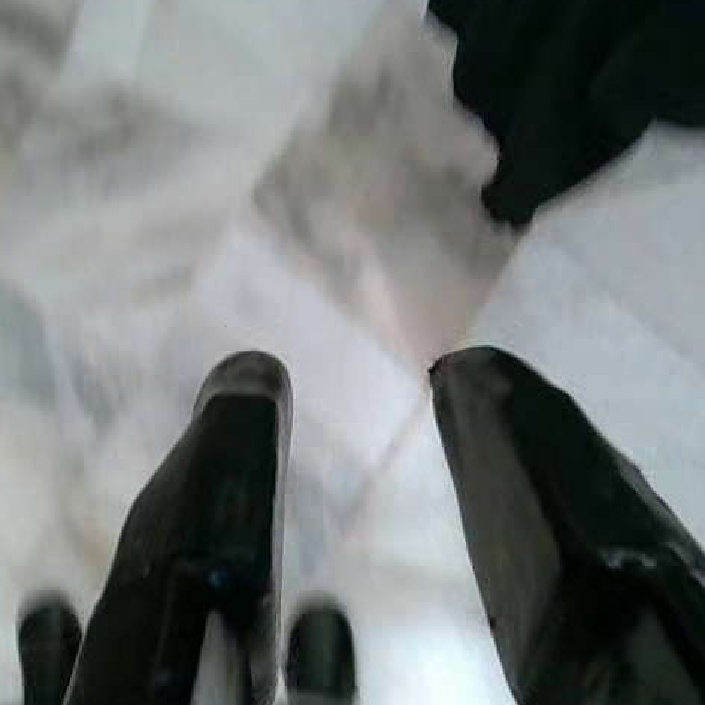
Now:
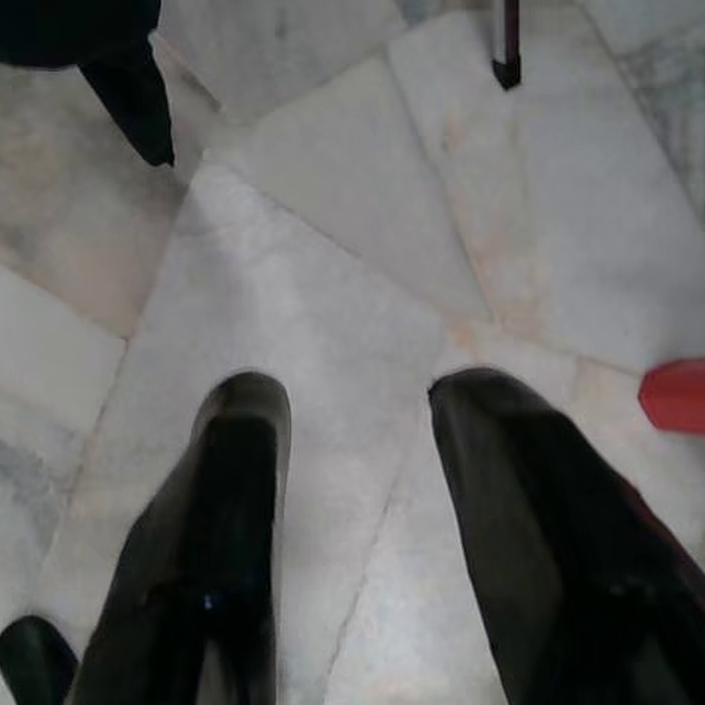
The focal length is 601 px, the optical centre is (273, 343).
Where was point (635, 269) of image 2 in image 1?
out of view
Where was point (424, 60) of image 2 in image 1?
out of view
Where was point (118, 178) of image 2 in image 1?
[445, 229]
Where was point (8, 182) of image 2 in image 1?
[336, 212]
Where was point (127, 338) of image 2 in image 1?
[429, 384]
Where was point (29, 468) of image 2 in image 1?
[307, 488]
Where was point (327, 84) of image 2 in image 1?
[673, 179]
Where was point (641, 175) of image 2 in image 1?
out of view
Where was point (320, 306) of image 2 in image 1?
[635, 397]
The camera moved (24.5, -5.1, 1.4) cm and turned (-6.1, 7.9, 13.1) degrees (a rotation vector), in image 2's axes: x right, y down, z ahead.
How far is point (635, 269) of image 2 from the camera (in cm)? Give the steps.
In image 1: out of view, so can't triangulate
Depth ~ 67.9 cm
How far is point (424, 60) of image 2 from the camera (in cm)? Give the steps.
In image 1: out of view, so can't triangulate
Depth ~ 71.3 cm
